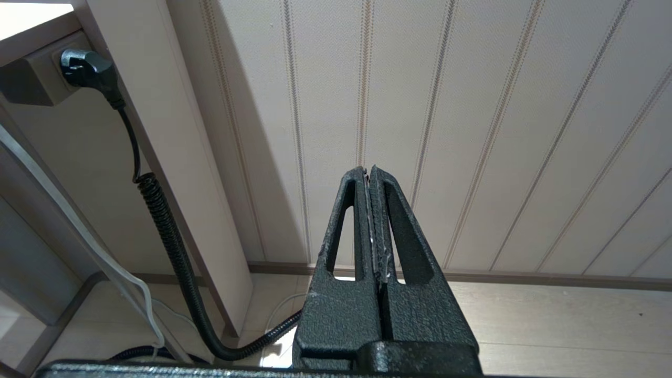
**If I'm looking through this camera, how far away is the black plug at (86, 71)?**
It's roughly 32.5 centimeters from the lens.

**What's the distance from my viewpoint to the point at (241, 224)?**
It's 82.1 centimeters away.

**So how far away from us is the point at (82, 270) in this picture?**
89.2 centimeters, roughly.

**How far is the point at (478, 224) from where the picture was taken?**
I'd estimate 71.9 centimeters.

